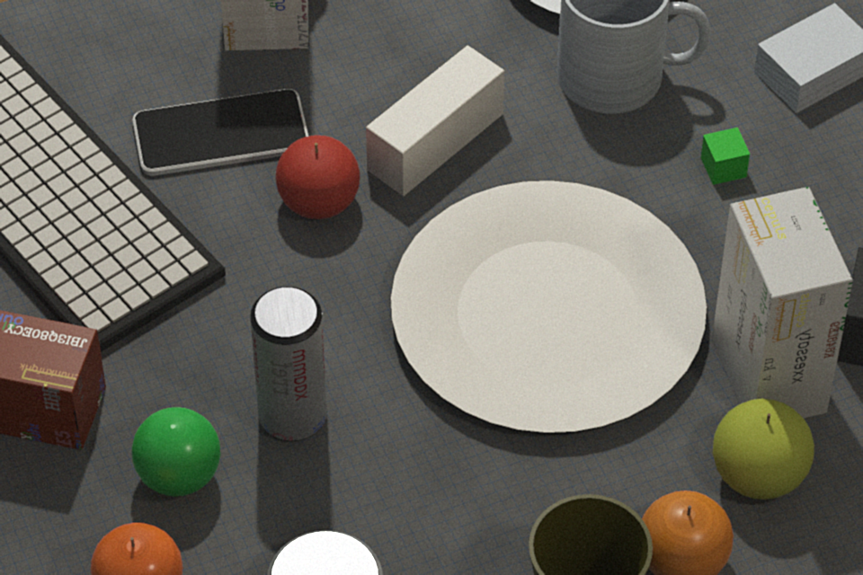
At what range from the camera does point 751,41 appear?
241.7 centimetres

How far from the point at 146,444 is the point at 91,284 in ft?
0.641

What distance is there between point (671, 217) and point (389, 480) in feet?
1.124

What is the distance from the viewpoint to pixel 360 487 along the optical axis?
2139mm

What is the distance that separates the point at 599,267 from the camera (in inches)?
89.09

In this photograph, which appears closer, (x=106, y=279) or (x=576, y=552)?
(x=576, y=552)

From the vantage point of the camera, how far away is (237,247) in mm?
2280

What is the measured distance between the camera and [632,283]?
225.2cm

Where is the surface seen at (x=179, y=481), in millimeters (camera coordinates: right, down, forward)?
(-187, 144, 2093)

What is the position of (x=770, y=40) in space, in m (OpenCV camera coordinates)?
(0.286, -0.208, 2.370)

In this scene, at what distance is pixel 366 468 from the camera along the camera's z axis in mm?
2150

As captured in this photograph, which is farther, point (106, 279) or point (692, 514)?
point (106, 279)

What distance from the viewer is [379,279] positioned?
2260 mm

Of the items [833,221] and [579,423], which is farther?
[833,221]

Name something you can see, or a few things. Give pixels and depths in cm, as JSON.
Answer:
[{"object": "block", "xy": [435, 120], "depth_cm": 228.9}]

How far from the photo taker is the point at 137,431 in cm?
210.8

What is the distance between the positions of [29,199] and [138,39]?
0.204 metres

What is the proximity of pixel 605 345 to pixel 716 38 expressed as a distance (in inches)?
13.68
